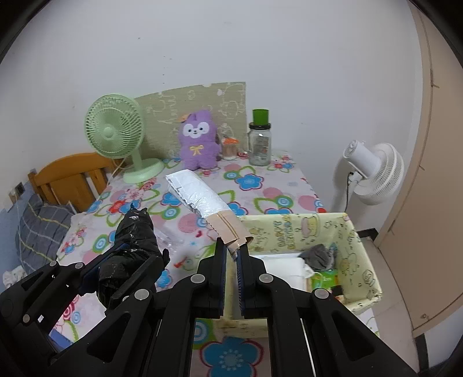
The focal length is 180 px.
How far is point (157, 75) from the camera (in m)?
0.51
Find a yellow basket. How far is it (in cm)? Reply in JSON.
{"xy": [356, 246], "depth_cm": 19.6}
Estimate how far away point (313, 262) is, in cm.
23.2
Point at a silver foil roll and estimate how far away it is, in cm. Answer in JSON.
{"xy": [200, 194], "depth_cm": 13.1}
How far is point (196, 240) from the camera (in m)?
0.35
